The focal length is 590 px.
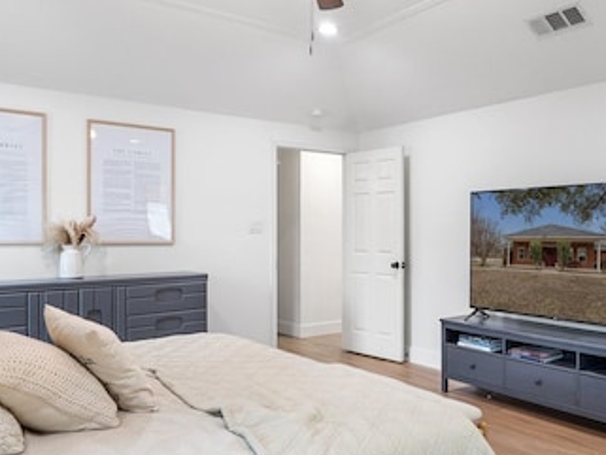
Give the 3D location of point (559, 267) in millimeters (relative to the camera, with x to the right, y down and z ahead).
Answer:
(1709, 265, 3656)

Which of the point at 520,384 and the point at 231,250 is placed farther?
the point at 231,250

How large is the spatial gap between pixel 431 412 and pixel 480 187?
10.6 feet

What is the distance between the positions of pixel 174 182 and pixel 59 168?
84cm

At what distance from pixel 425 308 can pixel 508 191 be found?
1.54 m

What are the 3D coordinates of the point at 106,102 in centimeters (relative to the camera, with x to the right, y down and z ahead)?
(-148, -97, 498)

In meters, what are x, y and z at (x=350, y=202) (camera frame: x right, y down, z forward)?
(0.49, -0.24, 5.85)

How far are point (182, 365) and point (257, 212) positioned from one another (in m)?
3.15

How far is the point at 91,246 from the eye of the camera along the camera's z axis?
481cm

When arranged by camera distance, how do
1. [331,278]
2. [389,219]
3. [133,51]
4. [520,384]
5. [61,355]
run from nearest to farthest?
1. [61,355]
2. [520,384]
3. [133,51]
4. [389,219]
5. [331,278]

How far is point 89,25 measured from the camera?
4231 mm

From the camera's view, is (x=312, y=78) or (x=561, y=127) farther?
(x=312, y=78)

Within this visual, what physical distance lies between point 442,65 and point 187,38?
1.86 metres

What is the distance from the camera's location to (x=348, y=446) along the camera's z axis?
57.6 inches

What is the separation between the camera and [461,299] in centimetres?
479

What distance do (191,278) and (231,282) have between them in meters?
0.69

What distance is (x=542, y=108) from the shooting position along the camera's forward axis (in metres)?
4.12

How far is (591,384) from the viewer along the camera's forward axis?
10.6 feet

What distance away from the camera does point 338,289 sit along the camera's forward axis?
7.13 metres

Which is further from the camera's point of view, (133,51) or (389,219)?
(389,219)

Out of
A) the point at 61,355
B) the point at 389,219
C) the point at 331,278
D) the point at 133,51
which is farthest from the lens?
the point at 331,278

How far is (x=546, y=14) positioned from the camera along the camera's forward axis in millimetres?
3377

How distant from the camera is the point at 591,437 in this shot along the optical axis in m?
3.22
